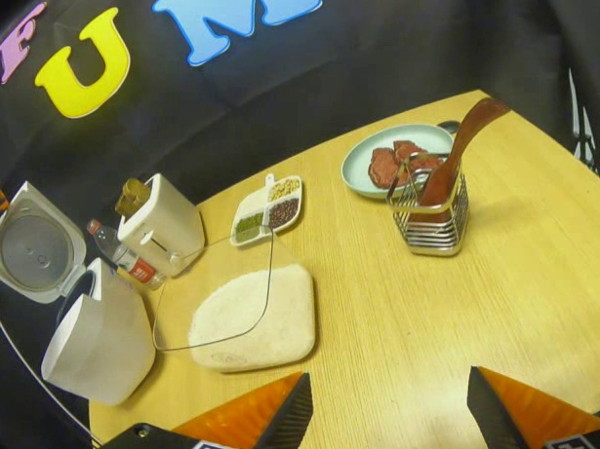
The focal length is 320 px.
The distance between the camera and point <270, 85> comes out to 703 millimeters.
In camera coordinates, point <527, 183> has a depth of 338 millimeters.
From the viewpoint of this photo, point <341, 385> is 296 millimeters away.
The estimated distance from point <380, 18> to point <341, 385> is 813 millimeters.
When point <449, 351> and point <178, 421> are compared by camera distance, the farther is point <178, 421>.
